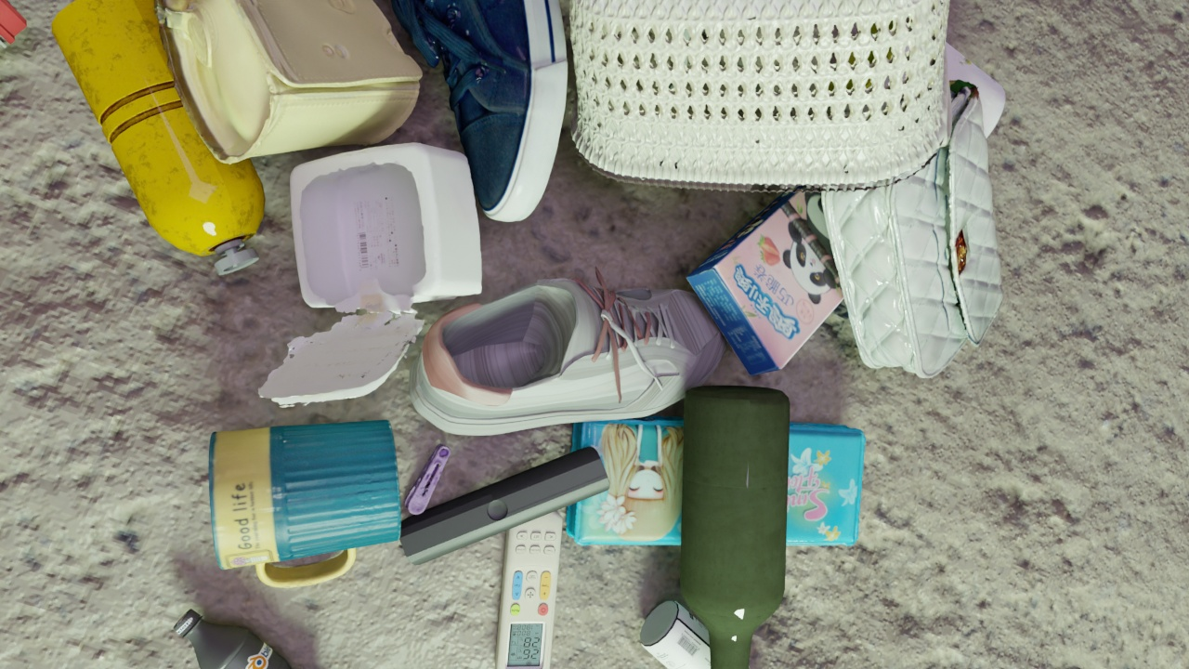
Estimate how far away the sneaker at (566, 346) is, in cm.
56.6
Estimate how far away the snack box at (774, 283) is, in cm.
62.8
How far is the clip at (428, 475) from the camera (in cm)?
58.4
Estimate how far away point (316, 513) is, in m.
0.50
